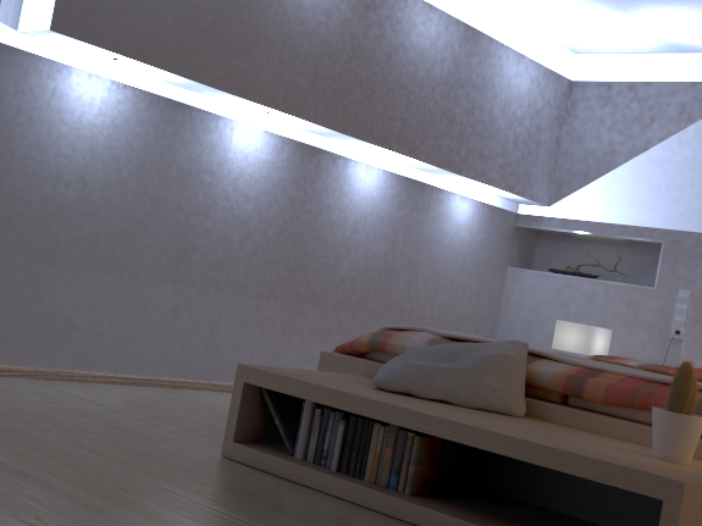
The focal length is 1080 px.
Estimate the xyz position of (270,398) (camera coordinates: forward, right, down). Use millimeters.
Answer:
(3494, -261, 438)

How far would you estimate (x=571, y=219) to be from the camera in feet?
22.8

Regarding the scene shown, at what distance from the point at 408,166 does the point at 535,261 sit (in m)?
1.58

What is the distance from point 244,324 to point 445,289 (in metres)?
1.69

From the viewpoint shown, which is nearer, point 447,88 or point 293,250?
point 293,250

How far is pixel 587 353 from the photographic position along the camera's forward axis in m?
6.17

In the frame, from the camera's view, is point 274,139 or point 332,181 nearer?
point 274,139

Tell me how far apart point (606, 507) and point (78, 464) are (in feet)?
5.02

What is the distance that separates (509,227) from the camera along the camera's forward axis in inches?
281

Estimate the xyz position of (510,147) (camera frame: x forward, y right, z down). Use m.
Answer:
(6.63, 0.97, -0.70)

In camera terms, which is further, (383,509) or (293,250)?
(293,250)

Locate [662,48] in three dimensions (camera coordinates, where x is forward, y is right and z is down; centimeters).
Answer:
(659, 187, -129)

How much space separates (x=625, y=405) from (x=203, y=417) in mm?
1683

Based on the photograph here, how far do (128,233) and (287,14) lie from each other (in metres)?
1.27

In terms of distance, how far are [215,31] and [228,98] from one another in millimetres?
350

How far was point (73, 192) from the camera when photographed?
4.52 metres

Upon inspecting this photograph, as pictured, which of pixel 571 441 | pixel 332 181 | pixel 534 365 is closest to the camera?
pixel 571 441

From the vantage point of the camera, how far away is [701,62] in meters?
6.54

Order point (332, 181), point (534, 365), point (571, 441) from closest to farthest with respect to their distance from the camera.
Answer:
1. point (571, 441)
2. point (534, 365)
3. point (332, 181)

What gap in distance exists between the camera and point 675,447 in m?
2.94

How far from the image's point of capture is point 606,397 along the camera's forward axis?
346cm

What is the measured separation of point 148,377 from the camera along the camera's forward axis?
4936 millimetres

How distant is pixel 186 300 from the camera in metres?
5.07
